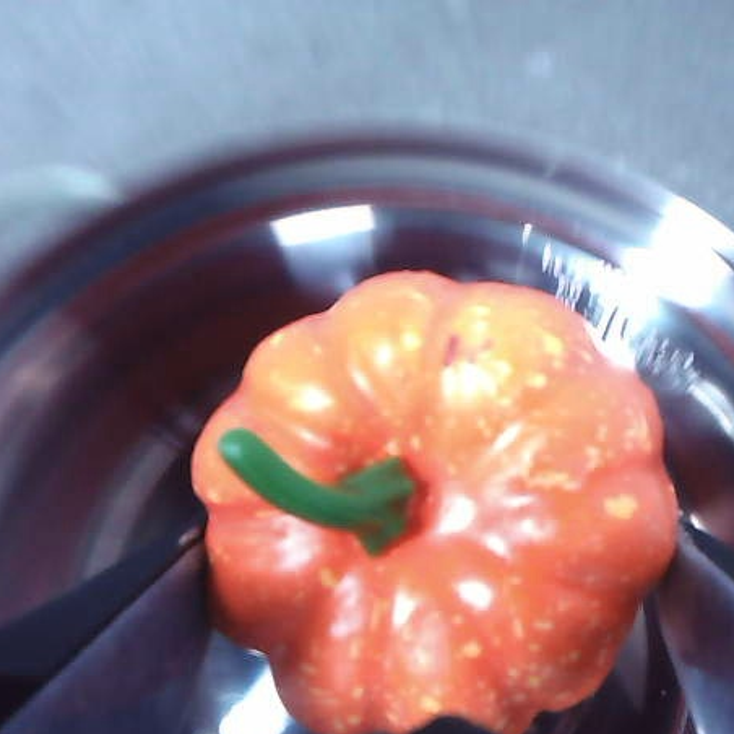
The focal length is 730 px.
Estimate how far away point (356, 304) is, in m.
0.112
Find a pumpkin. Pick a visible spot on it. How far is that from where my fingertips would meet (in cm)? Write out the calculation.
Where the fingertips would meet: at (437, 528), depth: about 13.4 cm
Pumpkin: at (442, 504), depth: about 10.1 cm
Forward = object depth - fingertip depth = 10.1 - 13.4 = -3.3 cm
Right of the fingertips: about 0.1 cm
Down from the fingertips: about -1.0 cm
Straight-line distance = sqrt(forward^2 + right^2 + down^2) = sqrt((-3.3)^2 + 0.1^2 + (-1.0)^2) = 3.4 cm
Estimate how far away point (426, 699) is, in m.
0.088
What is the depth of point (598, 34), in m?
0.415
